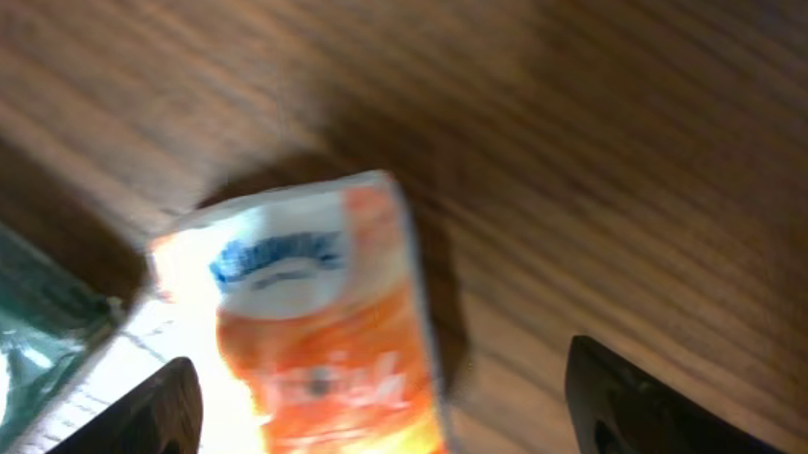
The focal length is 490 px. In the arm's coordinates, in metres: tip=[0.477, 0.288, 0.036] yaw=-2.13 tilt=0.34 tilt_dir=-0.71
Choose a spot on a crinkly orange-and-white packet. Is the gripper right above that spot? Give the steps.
Crinkly orange-and-white packet: pixel (287, 264)
Spot straight below the gripper: (365, 367)
Offset right in the image ~ -0.017 m
Offset up in the image ~ 0.023 m
Image right, in the arm's axes = (cos(yaw), sin(yaw)) = (cos(-2.13), sin(-2.13)) = (-0.531, -0.848)
Image up, in the arm's axes = (-sin(yaw), cos(yaw)) = (0.848, -0.531)
Move = offset right * image right + offset up * image up = -0.017 * (-0.531, -0.848) + 0.023 * (0.848, -0.531) = (0.029, 0.002) m
New position = tip + move = (0.477, 0.288) + (0.029, 0.002) = (0.506, 0.290) m
Length of the move = sqrt(0.029**2 + 0.002**2) = 0.029 m
Lined up (within 0.02 m)? 0.029 >= 0.02, so no
